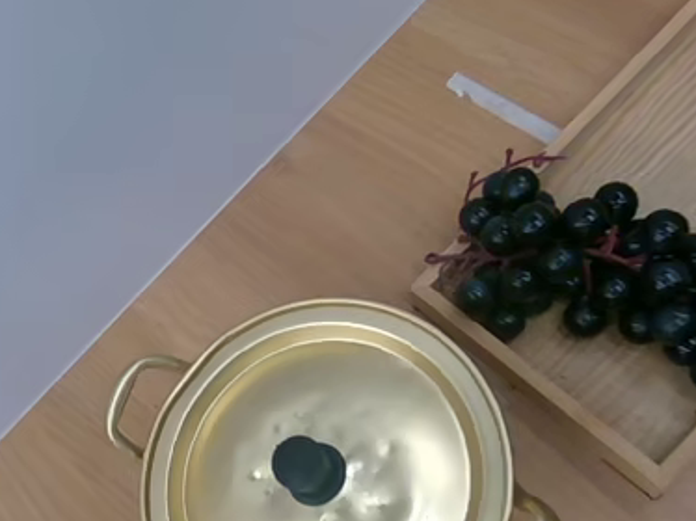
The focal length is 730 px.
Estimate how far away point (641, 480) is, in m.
0.34
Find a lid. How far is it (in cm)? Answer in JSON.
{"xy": [335, 432], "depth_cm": 32.5}
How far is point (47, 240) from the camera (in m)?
0.40
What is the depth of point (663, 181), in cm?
38.6
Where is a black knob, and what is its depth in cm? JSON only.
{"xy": [306, 466], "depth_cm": 29.8}
